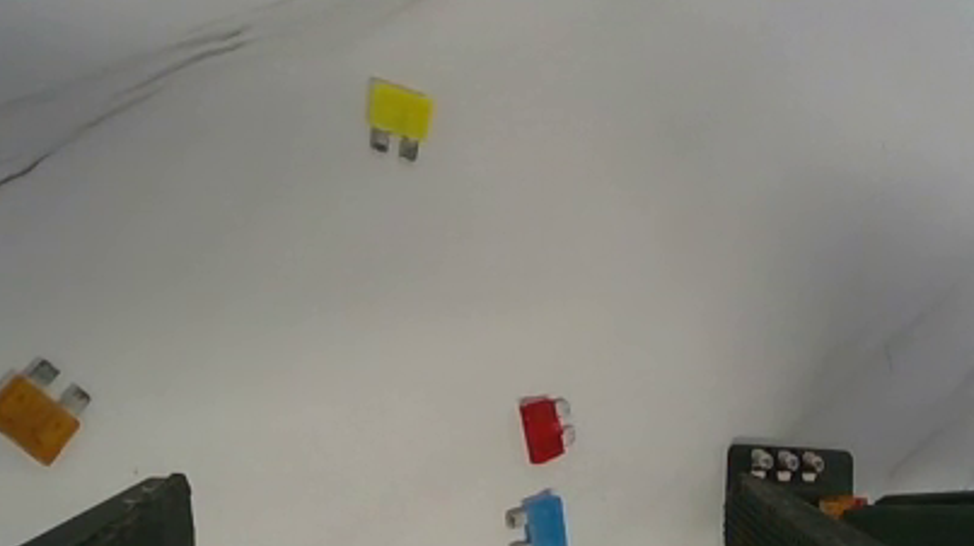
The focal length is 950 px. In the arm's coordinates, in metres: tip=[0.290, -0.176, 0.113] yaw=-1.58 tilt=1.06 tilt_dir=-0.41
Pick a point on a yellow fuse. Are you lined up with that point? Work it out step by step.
Yellow fuse: pixel (399, 114)
Going straight down, the gripper lands at: (191, 466)
Offset right in the picture ≈ 0.060 m
Offset up in the picture ≈ 0.101 m
Picture right, in the arm's axes = (cos(yaw), sin(yaw)) = (cos(-1.58), sin(-1.58)) = (-0.009, -1.000)
Picture up, in the arm's axes = (-sin(yaw), cos(yaw)) = (1.000, -0.009)
Move = offset right × picture right + offset up × picture up = 0.060 × (-0.009, -1.000) + 0.101 × (1.000, -0.009) = (0.100, -0.061) m
Goal = tip + move = (0.290, -0.176) + (0.100, -0.061) = (0.390, -0.237) m
Length of the move = √(0.100² + (-0.061)²) = 0.117 m
Lined up (within 0.02 m)? 0.117 ≥ 0.02, so no
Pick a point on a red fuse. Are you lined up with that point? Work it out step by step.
Red fuse: pixel (545, 416)
Going straight down, the gripper lands at: (191, 466)
Offset right in the picture ≈ 0.112 m
Offset up in the picture ≈ 0.013 m
Picture right, in the arm's axes = (cos(yaw), sin(yaw)) = (cos(-1.58), sin(-1.58)) = (-0.009, -1.000)
Picture up, in the arm's axes = (-sin(yaw), cos(yaw)) = (1.000, -0.009)
Move = offset right × picture right + offset up × picture up = 0.112 × (-0.009, -1.000) + 0.013 × (1.000, -0.009) = (0.012, -0.112) m
Goal = tip + move = (0.290, -0.176) + (0.012, -0.112) = (0.302, -0.288) m
Length of the move = √(0.012² + (-0.112)²) = 0.113 m
Lined up (within 0.02 m)? 0.113 ≥ 0.02, so no
